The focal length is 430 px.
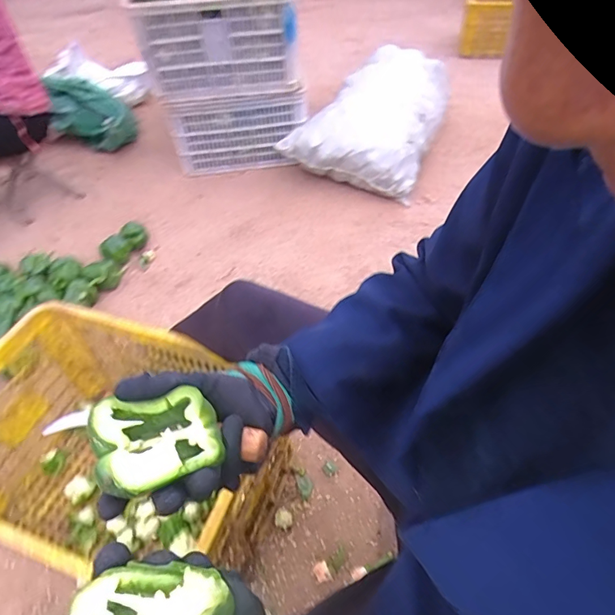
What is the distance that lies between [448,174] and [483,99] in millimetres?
557

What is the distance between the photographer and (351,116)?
1478 mm

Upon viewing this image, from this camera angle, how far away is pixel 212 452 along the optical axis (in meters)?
0.31

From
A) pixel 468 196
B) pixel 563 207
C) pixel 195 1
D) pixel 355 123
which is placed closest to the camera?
pixel 563 207

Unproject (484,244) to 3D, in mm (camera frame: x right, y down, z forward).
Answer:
(118, -42, 288)

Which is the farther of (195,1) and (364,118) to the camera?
(364,118)

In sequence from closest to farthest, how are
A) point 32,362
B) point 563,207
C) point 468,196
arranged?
point 563,207, point 468,196, point 32,362

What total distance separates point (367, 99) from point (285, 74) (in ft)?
1.00

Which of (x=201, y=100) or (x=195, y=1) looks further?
(x=201, y=100)

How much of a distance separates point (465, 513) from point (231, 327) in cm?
43.0

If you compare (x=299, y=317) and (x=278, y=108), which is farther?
(x=278, y=108)

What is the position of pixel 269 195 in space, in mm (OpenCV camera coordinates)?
(-137, -408, 1574)

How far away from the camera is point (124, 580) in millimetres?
233

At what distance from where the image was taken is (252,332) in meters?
0.60

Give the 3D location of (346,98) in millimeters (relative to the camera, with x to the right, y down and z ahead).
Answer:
(141, -757, 1563)

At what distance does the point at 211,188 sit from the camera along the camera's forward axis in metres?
1.64

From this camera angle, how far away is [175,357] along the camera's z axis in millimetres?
765

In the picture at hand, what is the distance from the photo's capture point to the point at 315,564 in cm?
74.2

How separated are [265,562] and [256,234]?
940 millimetres

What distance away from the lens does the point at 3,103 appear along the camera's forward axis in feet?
4.30

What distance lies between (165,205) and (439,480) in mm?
1492

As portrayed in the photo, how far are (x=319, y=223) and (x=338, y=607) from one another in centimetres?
116.9

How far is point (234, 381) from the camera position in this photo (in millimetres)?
376
